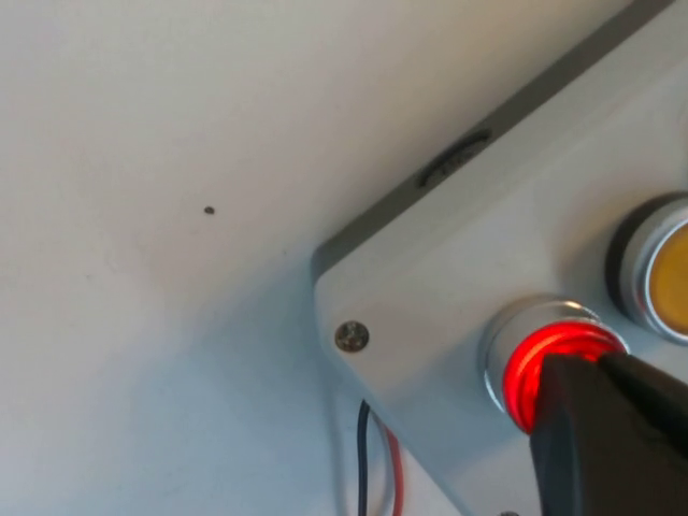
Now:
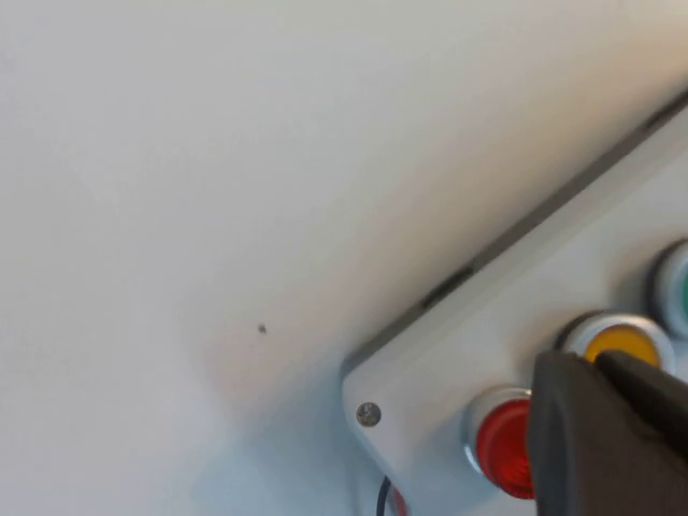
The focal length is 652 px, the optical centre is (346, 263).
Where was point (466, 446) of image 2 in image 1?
[485, 375]
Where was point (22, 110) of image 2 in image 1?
out of view
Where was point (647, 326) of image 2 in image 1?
out of view
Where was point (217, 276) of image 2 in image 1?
[145, 142]
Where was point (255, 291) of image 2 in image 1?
[197, 162]
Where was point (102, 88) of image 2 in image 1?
out of view
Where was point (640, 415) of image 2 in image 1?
on the gripper
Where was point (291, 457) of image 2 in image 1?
[254, 369]
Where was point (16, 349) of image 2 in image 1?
out of view
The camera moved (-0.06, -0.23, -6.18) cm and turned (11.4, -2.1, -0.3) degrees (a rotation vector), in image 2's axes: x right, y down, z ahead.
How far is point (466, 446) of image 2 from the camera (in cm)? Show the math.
In image 1: (485, 375)
Lens distortion: small
Corrected for the turn = (485, 375) rotated by (-11.4, 2.1, 0.3) degrees = (518, 518)
Parallax in y = 518 − 446 = 72 px
Pixels from centre = 518 − 263 = 255 px
Depth = (focal length × move down − pixels from centre × move ahead) ÷ parallax = (652 × (-0.23) − 255 × (-6.18)) ÷ 72 = (-149.96 − (-1575.9)) ÷ 72 = 1425.94 ÷ 72 = 19.8 cm
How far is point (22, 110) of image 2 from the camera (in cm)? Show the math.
In image 1: out of view, so can't triangulate
Depth ≈ 25.5 cm
